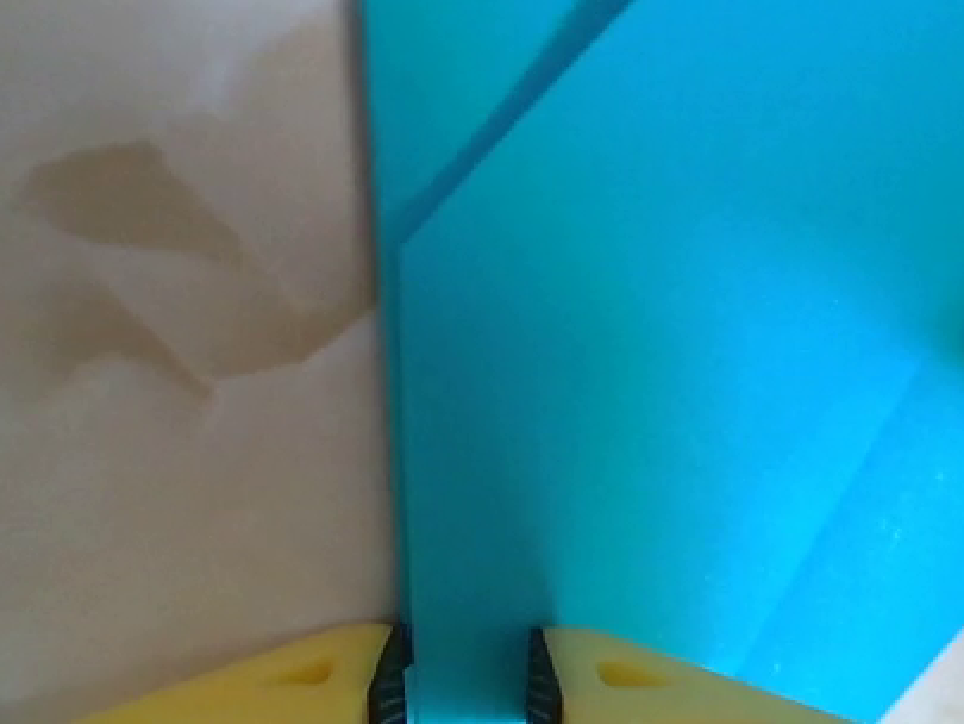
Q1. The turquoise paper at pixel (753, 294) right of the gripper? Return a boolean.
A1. True

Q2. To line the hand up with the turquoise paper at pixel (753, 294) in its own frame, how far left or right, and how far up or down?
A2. Right: 29 mm, then up: 33 mm.

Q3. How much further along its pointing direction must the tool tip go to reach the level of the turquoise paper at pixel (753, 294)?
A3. Roughly 17 mm.

